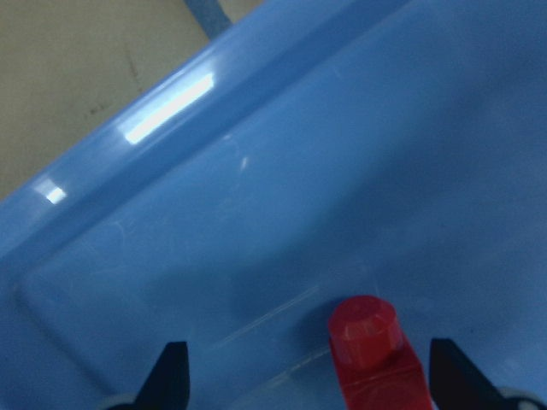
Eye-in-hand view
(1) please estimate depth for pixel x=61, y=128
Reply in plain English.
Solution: From the viewpoint of this photo, pixel x=61, y=128 is 0.144 metres away.
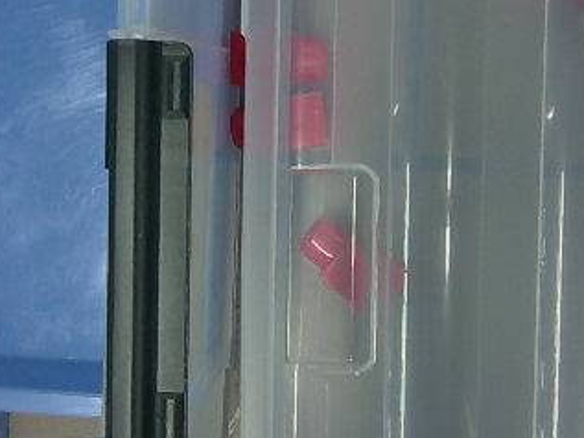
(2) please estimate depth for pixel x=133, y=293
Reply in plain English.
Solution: From the viewpoint of this photo, pixel x=133, y=293 is 0.354 metres away.
